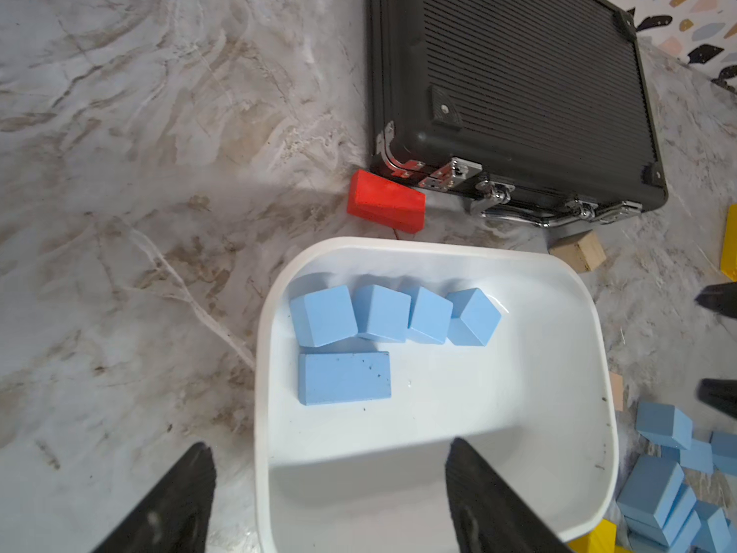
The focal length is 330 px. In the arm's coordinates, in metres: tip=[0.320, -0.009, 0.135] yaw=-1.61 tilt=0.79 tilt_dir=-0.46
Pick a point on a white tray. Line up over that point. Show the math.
White tray: pixel (427, 453)
Going straight down, the gripper lands at: (256, 400)
Offset right in the image: about 0.123 m
Offset up in the image: about -0.039 m
Image right, in the arm's axes = (cos(yaw), sin(yaw)) = (cos(-1.61), sin(-1.61)) = (-0.039, -0.999)
Image up, in the arm's axes = (-sin(yaw), cos(yaw)) = (0.999, -0.039)
Move = offset right * image right + offset up * image up = 0.123 * (-0.039, -0.999) + (-0.039) * (0.999, -0.039) = (-0.044, -0.121) m
New position = tip + move = (0.320, -0.009) + (-0.044, -0.121) = (0.276, -0.130) m
Length of the move = sqrt((-0.044)^2 + (-0.121)^2) = 0.129 m
Lined up already (within 0.02 m)? 0.129 >= 0.02, so no
